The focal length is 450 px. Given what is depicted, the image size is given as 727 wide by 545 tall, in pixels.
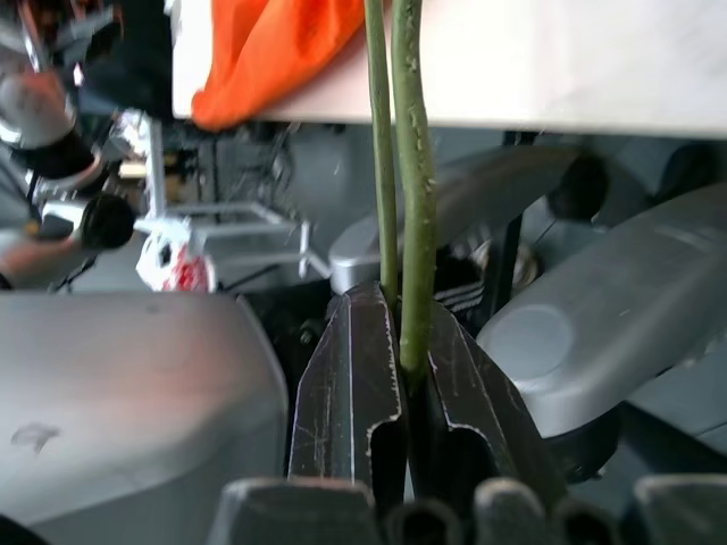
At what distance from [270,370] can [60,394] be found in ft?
0.355

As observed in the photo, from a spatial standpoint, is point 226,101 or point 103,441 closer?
point 103,441

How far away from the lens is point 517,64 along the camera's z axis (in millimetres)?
148

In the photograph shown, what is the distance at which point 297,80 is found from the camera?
0.261m

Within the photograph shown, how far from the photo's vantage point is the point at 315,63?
0.238m

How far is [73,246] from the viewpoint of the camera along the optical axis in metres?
0.397

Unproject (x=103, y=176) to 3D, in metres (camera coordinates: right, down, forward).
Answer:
(-0.234, -0.088, 0.409)

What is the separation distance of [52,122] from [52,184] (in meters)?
0.054

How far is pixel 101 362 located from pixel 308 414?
0.231 metres

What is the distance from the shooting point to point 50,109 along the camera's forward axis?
352 millimetres

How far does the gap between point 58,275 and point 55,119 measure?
0.133 m

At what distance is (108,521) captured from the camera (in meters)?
0.201

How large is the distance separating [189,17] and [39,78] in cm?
24.7

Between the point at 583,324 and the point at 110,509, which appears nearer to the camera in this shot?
the point at 110,509

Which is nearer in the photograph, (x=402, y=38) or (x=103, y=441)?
(x=402, y=38)

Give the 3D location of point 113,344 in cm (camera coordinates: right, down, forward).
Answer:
(-14.3, 4.3, 25.9)

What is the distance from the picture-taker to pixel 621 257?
0.307 metres

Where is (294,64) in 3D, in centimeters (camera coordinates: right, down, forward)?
(-3.5, -11.3, 24.4)

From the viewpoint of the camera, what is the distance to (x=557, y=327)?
28.1cm

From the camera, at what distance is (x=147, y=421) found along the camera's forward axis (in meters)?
0.221

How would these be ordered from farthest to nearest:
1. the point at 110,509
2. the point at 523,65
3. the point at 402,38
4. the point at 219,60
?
the point at 219,60
the point at 110,509
the point at 523,65
the point at 402,38

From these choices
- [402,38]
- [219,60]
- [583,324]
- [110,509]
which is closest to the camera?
[402,38]

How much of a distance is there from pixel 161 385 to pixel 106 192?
25.3 cm
